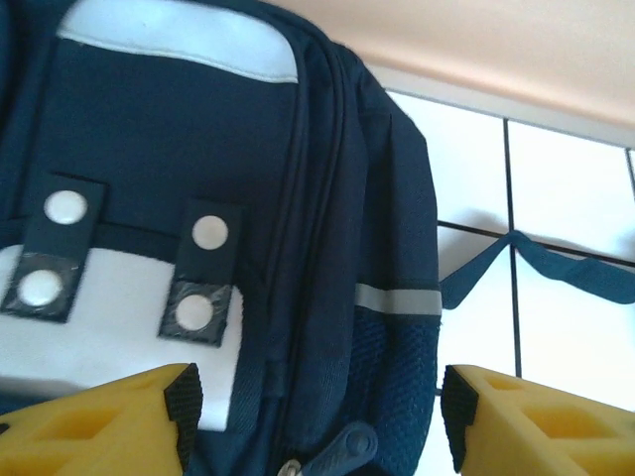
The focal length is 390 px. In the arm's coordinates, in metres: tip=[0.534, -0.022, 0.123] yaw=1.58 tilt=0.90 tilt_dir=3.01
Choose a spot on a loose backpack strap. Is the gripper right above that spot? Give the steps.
Loose backpack strap: pixel (571, 271)
Going straight down, the gripper lands at: (290, 397)
Gap right in the image ~ 0.170 m
Gap up in the image ~ 0.073 m
Image right, in the arm's axes = (cos(yaw), sin(yaw)) = (cos(1.58), sin(1.58)) = (-0.009, 1.000)
Image up, in the arm's axes = (-sin(yaw), cos(yaw)) = (-1.000, -0.009)
Move = gap right * image right + gap up * image up = 0.170 * (-0.009, 1.000) + 0.073 * (-1.000, -0.009) = (-0.075, 0.169) m
New position = tip + move = (0.534, -0.022) + (-0.075, 0.169) = (0.459, 0.147) m
Length of the move = sqrt((-0.075)**2 + 0.169**2) = 0.185 m
Lined up (within 0.02 m)? 0.185 >= 0.02, so no
